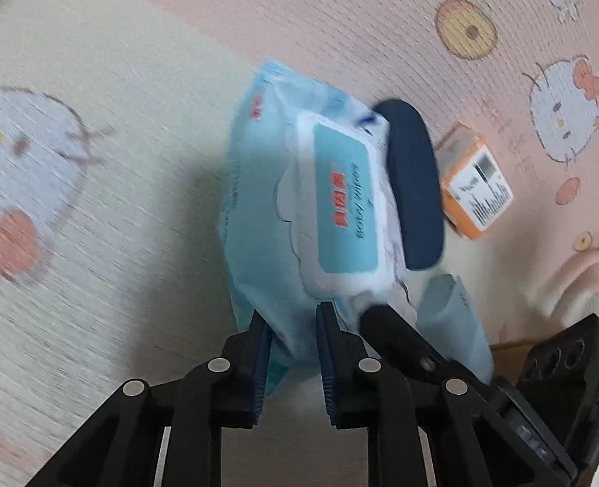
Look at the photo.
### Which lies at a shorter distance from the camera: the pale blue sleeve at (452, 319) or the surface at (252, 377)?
The surface at (252, 377).

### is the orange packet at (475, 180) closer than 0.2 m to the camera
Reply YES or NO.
NO.

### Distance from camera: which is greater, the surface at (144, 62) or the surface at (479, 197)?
The surface at (479, 197).

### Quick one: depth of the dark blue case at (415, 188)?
0.233 m.

